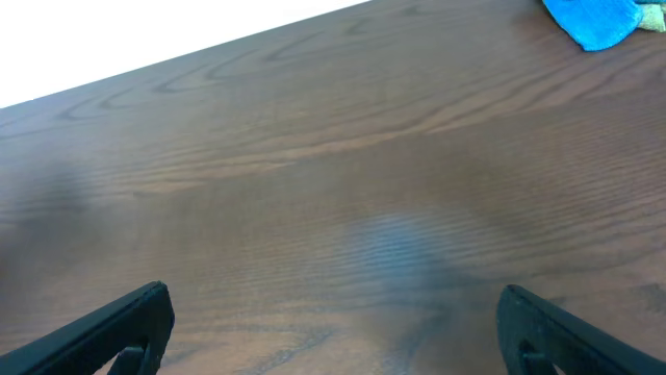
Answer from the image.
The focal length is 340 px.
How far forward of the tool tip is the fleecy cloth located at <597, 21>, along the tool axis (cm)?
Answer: 32.9 centimeters
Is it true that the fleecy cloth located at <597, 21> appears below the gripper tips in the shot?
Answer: no
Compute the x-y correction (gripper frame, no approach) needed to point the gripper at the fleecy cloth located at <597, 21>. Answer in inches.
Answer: 11.2 inches right; 3.3 inches up
